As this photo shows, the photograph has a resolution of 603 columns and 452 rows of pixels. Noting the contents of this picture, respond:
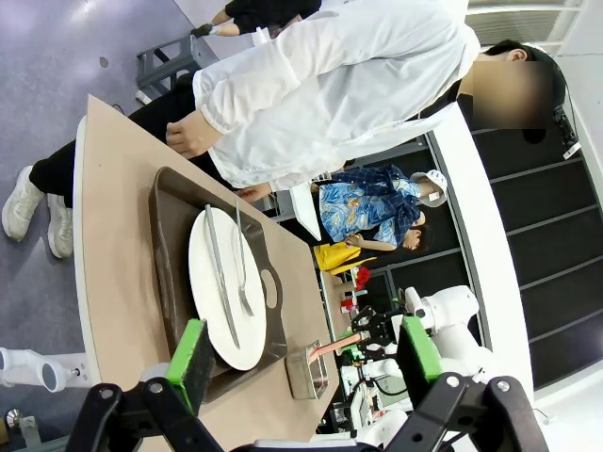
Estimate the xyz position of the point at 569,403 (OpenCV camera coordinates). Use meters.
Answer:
(3.542, 2.272, 3.076)

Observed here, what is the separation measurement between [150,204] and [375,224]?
72.82 inches

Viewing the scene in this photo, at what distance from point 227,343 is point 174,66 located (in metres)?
1.750

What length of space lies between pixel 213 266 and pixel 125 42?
2073mm

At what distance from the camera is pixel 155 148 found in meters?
0.437

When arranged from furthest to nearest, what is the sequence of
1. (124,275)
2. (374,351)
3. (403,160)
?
(403,160)
(374,351)
(124,275)

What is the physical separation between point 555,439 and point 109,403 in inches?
180.47

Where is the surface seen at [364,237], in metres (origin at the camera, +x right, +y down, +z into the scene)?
(0.400, 0.042, 2.132)

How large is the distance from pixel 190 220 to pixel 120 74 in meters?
1.781

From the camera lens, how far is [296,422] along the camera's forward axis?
679mm

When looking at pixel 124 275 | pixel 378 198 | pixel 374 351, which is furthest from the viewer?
pixel 378 198

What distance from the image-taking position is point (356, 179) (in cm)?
223.3

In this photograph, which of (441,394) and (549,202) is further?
(549,202)

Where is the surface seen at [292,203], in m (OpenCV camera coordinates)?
(-0.035, -0.120, 1.505)

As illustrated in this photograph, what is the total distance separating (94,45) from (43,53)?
449 mm

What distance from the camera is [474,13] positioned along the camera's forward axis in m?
3.269

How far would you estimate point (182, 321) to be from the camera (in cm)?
38.9

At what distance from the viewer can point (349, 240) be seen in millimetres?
2187

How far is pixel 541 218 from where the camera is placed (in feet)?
12.711

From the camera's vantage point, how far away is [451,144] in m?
4.382

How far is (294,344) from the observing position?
84.0 centimetres

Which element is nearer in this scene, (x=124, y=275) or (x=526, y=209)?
(x=124, y=275)

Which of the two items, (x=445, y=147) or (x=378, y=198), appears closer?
(x=378, y=198)
